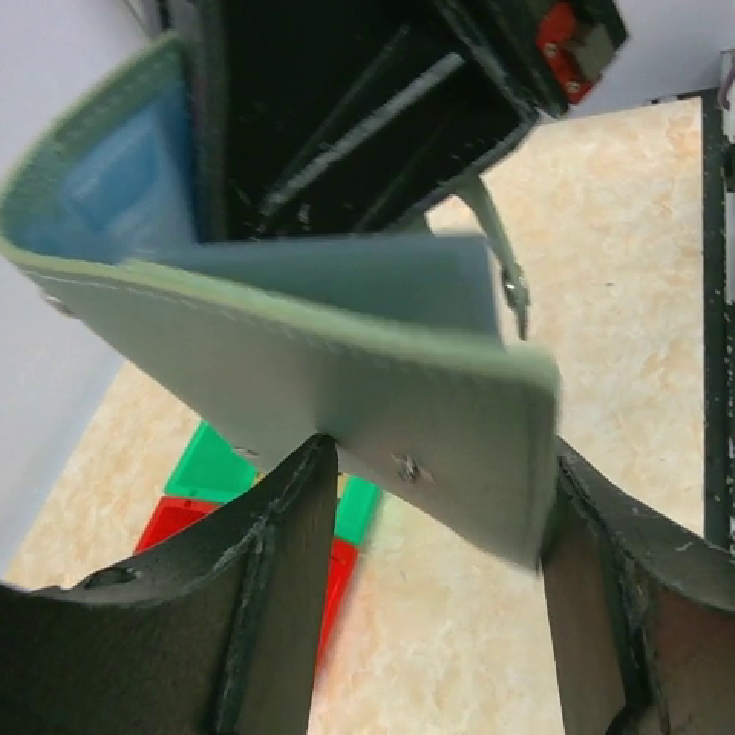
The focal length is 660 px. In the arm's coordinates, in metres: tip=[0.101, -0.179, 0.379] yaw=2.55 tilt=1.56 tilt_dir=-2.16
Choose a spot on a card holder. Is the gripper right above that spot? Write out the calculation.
Card holder: at (389, 383)
Spot straight below the gripper: (436, 453)
Gap right in the picture ≈ 0.013 m, after correcting for the viewing angle (in raw pixels, the point is left of the landing spot)
Gap up in the picture ≈ -0.018 m, after correcting for the viewing angle (in raw pixels, the point is above the landing spot)
Picture right, in the arm's axes = (cos(yaw), sin(yaw)) = (cos(2.55), sin(2.55)) = (-0.830, 0.558)
Picture up, in the arm's axes = (-sin(yaw), cos(yaw)) = (-0.558, -0.830)
Move = gap right * picture right + gap up * picture up = 0.013 * (-0.830, 0.558) + (-0.018) * (-0.558, -0.830) = (-0.001, 0.022) m
Target = tip + move = (0.101, -0.179) + (-0.001, 0.022) = (0.100, -0.157) m
Distance to move = sqrt((-0.001)^2 + 0.022^2) = 0.022 m
Lined up (within 0.02 m)? 0.022 >= 0.02, so no
